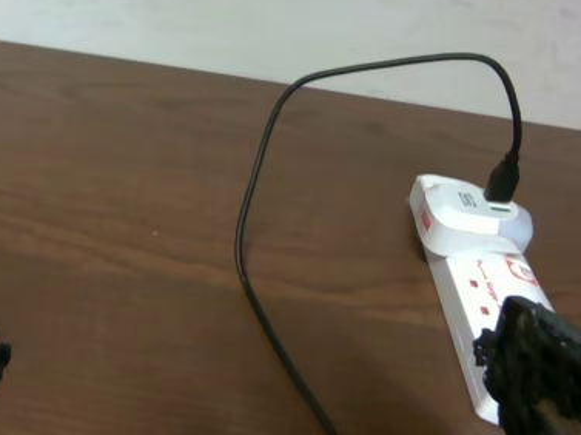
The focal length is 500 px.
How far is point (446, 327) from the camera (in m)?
0.314
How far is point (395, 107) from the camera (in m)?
0.584
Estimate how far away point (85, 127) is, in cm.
48.0
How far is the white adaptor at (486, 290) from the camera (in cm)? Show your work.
Actual size: about 6.3 cm
Edge pixels: (442, 305), (533, 275)
Apparent size = sqrt((533 - 442)^2 + (305 - 275)^2) = 96 px
Depth = focal length * actual size / apparent size = 500 * 6.3 / 96 = 32.8 cm
